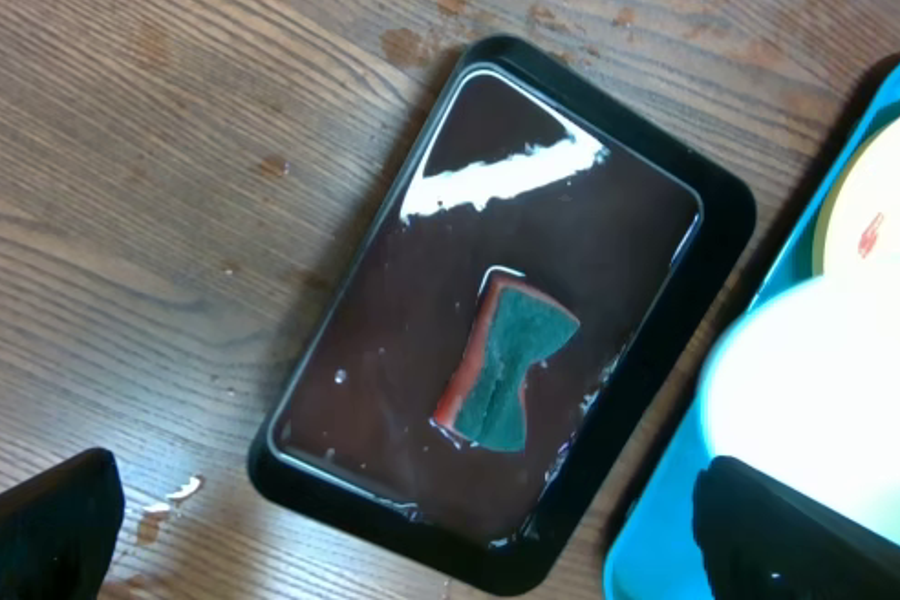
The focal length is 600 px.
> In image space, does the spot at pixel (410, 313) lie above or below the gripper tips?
In the photo, the spot at pixel (410, 313) is above the gripper tips.
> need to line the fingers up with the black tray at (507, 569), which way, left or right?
Confirmed: right.
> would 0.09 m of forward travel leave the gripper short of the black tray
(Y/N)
Y.
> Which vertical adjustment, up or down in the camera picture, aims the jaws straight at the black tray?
Shift down.
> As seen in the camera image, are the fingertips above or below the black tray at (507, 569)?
The fingertips appear above the black tray at (507, 569) in the camera image.
